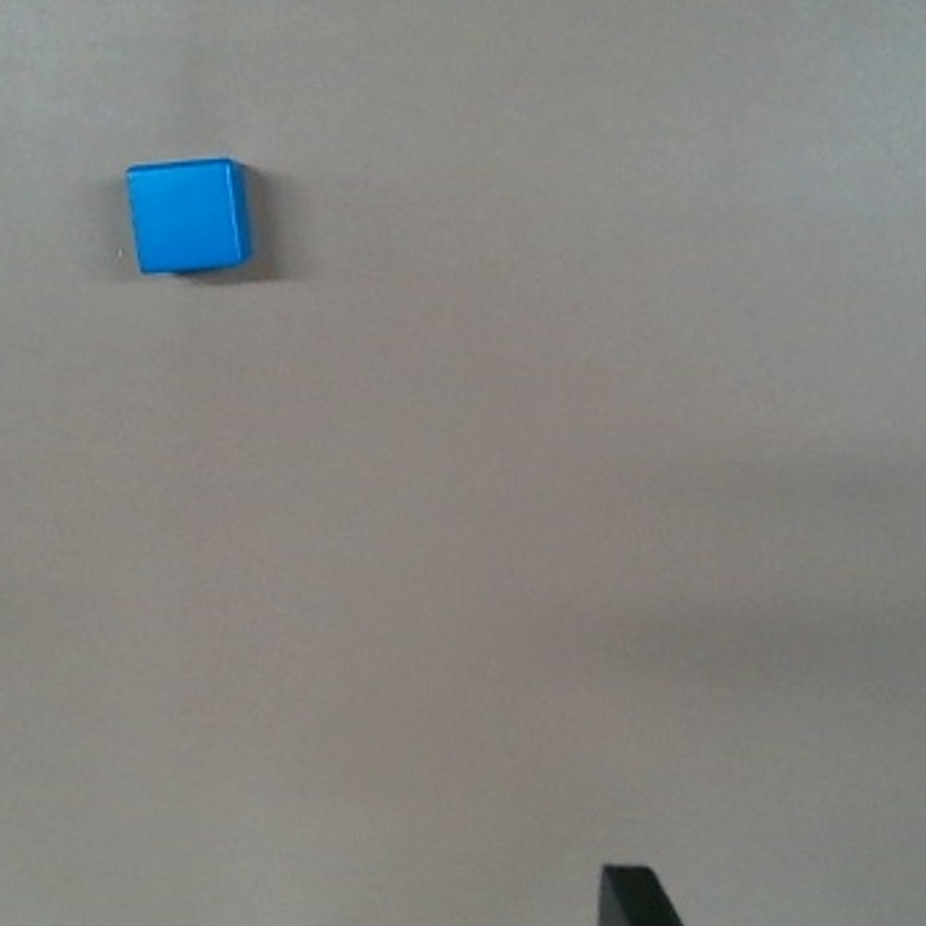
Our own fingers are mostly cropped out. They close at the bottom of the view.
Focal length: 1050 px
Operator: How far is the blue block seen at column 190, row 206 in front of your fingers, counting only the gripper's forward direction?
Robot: About 34.3 centimeters along the axis.
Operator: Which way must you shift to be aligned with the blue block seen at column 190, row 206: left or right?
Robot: My answer: left.
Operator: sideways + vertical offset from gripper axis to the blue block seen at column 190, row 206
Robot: Move 7.1 centimeters to the left and 16.2 centimeters up.
